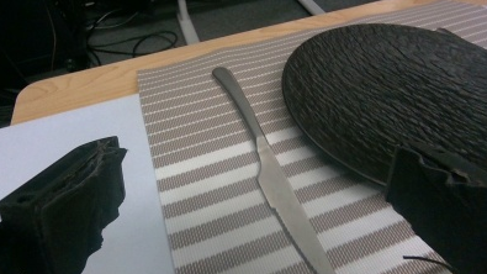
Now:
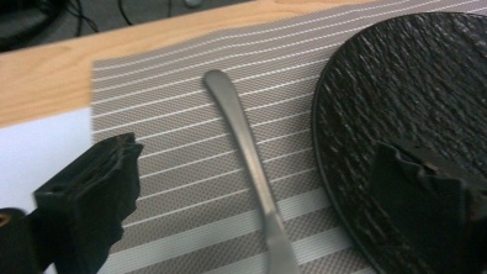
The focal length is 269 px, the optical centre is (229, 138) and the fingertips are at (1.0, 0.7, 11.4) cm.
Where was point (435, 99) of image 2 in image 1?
[365, 72]
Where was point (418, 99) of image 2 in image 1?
[353, 73]
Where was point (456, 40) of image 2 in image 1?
[378, 39]
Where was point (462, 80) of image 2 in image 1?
[383, 62]
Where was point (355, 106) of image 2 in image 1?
[312, 78]
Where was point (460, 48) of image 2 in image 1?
[381, 44]
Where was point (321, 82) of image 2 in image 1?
[287, 63]
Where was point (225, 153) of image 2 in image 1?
[229, 112]
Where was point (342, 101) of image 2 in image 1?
[302, 75]
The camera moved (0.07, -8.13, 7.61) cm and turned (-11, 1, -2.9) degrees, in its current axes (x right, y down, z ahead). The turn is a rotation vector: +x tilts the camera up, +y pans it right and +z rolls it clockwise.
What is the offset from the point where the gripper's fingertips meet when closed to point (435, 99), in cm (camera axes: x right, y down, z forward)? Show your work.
Match in image 1: (365, 72)
Lens distortion: small
With the camera's turn undone = (365, 72) rotated by (11, -1, 2.9) degrees = (373, 22)
Shift in y = 22 − 99 = -77 px
Pixels from centre = 22 − 138 = -116 px
Depth = (focal length × move down − pixels from centre × move ahead) / shift = (269 × (-8.13) − (-116) × 7.61) / (-77) = (-2186.97 − (-882.76)) / (-77) = -1304.21 / (-77) = 16.9 cm
Right of the camera ≈ 13.1 cm
Down from the camera ≈ -2.5 cm
Offset = (right, down, depth) − fingertips = (13.1, -2.5, 16.9) − (1.0, 0.7, 11.4) = (12.1, -3.2, 5.5) cm
If I closed now, would that point be between the fingertips? no
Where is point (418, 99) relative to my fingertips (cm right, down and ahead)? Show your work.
Match in image 1: (353, 73)
Lens distortion: small
With the camera's turn undone = (353, 73) rotated by (11, -1, 2.9) degrees = (360, 23)
Shift in y = 23 − 99 = -76 px
Pixels from centre = 23 − 138 = -115 px
Depth = (focal length × move down − pixels from centre × move ahead) / shift = (269 × (-8.13) − (-115) × 7.61) / (-76) = (-2186.97 − (-875.15)) / (-76) = -1311.82 / (-76) = 17.3 cm
Right of the camera ≈ 12.3 cm
Down from the camera ≈ -2.6 cm
Offset = (right, down, depth) − fingertips = (12.3, -2.6, 17.3) − (1.0, 0.7, 11.4) = (11.3, -3.3, 5.9) cm
If I closed now, would that point be between the fingertips? no
